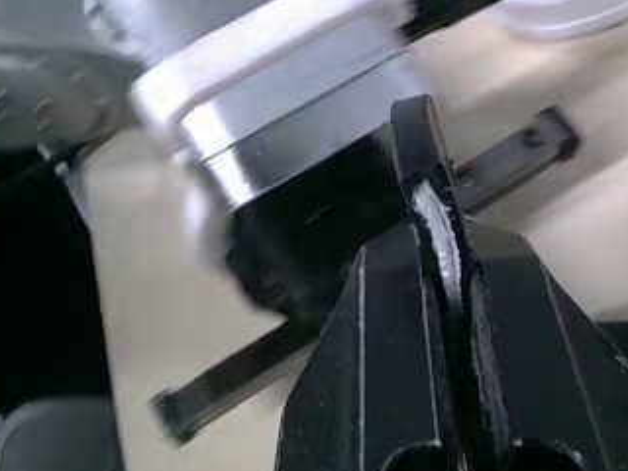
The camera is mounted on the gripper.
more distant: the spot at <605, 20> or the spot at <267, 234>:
the spot at <605, 20>
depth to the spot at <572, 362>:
6.8 centimetres
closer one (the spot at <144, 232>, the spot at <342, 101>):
the spot at <342, 101>
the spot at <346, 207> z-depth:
16.1 centimetres
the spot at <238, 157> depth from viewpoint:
15.0 centimetres
